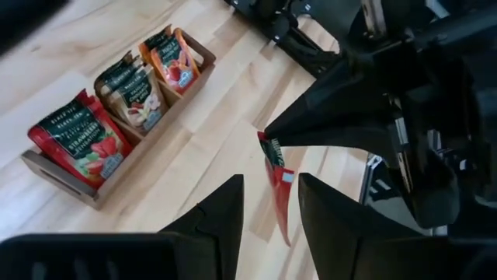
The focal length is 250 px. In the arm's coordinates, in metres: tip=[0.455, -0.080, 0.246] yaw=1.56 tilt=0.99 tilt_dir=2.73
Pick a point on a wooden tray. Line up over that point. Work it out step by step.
Wooden tray: pixel (63, 175)
Spot straight below the gripper: (153, 250)
Error right in the picture ≈ -0.102 m
Error up in the picture ≈ 0.049 m
Picture right, in the arm's axes = (cos(yaw), sin(yaw)) = (cos(1.56), sin(1.56)) = (0.011, 1.000)
Picture up, in the arm's axes = (-sin(yaw), cos(yaw)) = (-1.000, 0.011)
Move = error right · picture right + error up · picture up = -0.102 · (0.011, 1.000) + 0.049 · (-1.000, 0.011) = (-0.050, -0.101) m
Goal = tip + move = (0.455, -0.080) + (-0.050, -0.101) = (0.405, -0.181) m
Distance to move = √((-0.050)² + (-0.101)²) = 0.113 m
Already lined up (within 0.02 m)? 0.113 ≥ 0.02, so no
